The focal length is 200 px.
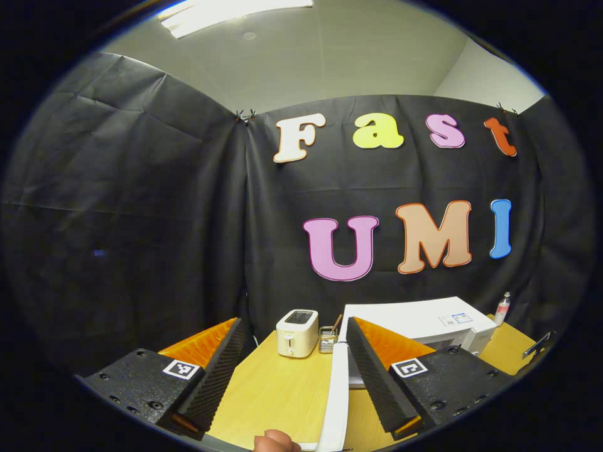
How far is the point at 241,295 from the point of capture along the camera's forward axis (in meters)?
0.879

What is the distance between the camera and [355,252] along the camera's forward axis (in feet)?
2.565

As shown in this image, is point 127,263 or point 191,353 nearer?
point 191,353

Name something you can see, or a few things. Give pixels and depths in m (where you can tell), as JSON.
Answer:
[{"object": "door", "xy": [336, 401]}, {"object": "small wire holder", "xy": [326, 340]}, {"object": "cream toaster", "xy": [297, 333], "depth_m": 0.562}]

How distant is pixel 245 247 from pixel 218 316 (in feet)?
1.296

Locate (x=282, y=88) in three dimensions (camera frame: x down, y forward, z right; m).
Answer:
(-1.312, 1.304, -0.142)

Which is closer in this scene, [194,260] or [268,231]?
[194,260]

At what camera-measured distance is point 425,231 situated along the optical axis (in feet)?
2.234

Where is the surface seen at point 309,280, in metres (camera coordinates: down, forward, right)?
(0.266, 0.836, 0.038)

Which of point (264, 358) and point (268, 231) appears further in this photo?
point (268, 231)

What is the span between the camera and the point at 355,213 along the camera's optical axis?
800 mm

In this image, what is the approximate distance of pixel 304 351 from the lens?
0.570m

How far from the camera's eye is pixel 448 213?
649 mm

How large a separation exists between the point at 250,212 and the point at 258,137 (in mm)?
528

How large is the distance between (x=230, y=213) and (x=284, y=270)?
1.268 feet

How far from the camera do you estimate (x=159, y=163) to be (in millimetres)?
534

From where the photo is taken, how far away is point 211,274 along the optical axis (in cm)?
76.1

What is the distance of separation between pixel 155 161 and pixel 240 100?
1266 millimetres
